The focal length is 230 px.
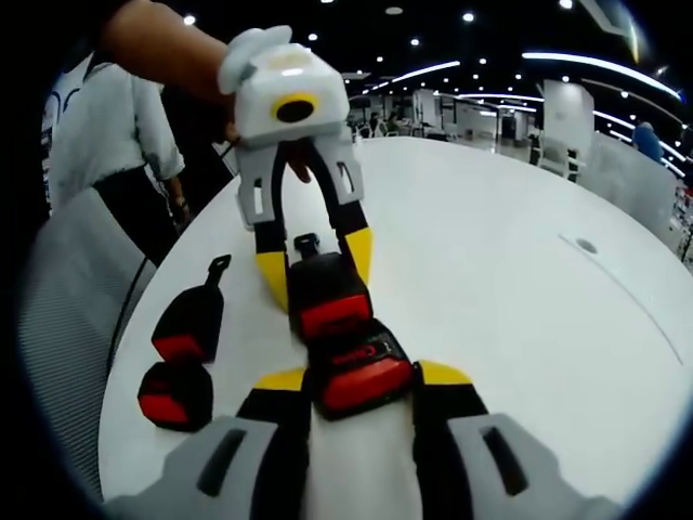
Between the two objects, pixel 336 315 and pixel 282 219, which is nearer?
pixel 336 315

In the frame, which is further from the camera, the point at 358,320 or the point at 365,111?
the point at 365,111

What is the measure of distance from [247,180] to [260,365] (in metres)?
0.130

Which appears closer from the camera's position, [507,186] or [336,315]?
[336,315]

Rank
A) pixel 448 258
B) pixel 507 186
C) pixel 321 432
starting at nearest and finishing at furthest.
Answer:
pixel 321 432, pixel 448 258, pixel 507 186

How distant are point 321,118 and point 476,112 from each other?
6.411 metres

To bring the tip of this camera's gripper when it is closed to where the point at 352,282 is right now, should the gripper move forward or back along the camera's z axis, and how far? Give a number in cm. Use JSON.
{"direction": "forward", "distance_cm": 2.3}

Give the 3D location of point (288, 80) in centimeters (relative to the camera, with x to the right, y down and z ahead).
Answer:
(-3.6, -10.0, 9.0)

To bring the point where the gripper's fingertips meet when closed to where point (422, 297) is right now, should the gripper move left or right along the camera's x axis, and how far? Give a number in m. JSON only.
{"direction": "right", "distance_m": 0.049}

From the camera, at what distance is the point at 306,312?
0.129 metres

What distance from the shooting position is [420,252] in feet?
0.727

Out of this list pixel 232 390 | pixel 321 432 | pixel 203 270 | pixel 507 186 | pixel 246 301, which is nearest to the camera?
pixel 321 432

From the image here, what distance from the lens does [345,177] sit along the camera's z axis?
0.165m

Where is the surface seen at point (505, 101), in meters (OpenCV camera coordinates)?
(3.717, -4.042, 3.576)

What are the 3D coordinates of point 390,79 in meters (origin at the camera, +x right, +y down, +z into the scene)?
(0.941, -4.869, 4.470)

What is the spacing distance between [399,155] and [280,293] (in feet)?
2.401

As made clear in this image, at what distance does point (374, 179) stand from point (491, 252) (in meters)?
0.334

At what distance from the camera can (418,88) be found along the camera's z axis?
4460 millimetres

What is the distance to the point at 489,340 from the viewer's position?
0.422ft

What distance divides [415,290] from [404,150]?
0.849 metres

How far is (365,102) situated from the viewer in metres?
4.954

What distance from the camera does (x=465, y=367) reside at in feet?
0.384

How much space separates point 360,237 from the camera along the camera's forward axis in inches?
6.61

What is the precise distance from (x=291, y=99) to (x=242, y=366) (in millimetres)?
170

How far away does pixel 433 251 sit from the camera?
0.222 meters

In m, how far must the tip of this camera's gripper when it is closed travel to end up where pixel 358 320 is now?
0.030

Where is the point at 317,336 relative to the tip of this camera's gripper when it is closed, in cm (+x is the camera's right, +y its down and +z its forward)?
(-2.6, -2.0, 0.4)
